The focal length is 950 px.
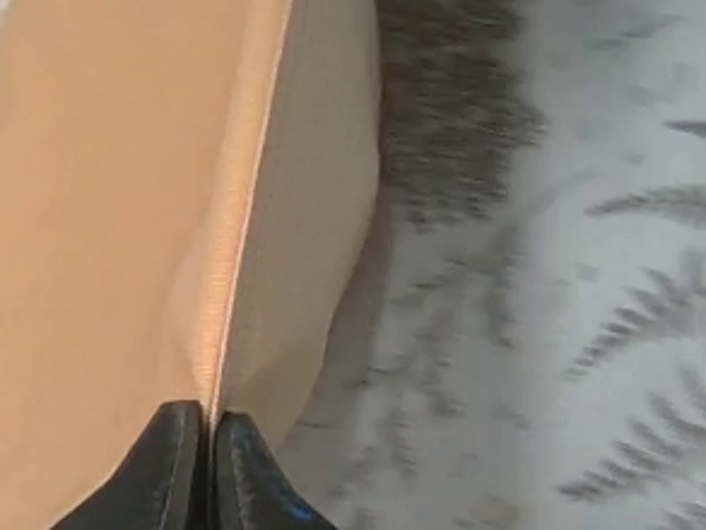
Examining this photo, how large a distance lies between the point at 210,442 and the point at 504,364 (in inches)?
5.63

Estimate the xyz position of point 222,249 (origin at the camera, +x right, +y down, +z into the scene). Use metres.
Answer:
(-0.020, -0.002, 0.146)

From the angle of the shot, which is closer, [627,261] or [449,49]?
[627,261]

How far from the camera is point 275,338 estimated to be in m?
0.154

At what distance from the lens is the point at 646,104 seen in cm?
25.2

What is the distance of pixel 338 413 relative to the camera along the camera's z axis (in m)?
0.276

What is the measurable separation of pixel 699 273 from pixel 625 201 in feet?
0.084

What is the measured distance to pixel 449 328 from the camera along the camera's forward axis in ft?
0.871

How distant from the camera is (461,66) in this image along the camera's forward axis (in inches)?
10.92

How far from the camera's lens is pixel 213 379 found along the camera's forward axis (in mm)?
144

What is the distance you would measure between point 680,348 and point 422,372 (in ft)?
0.217

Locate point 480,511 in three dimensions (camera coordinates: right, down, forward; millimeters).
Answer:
(33, 65, 253)

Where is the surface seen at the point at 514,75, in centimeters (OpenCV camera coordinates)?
(4.3, -5.1, 27.0)

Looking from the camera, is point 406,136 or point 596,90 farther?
point 406,136

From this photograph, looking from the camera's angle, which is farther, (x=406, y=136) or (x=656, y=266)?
(x=406, y=136)

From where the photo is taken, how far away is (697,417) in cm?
23.5

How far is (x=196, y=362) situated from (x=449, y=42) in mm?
164

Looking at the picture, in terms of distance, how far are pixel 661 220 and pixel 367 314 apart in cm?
8.2

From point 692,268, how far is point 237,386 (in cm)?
13.8

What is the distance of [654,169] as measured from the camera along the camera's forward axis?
249mm

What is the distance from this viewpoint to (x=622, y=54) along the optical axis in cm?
25.7
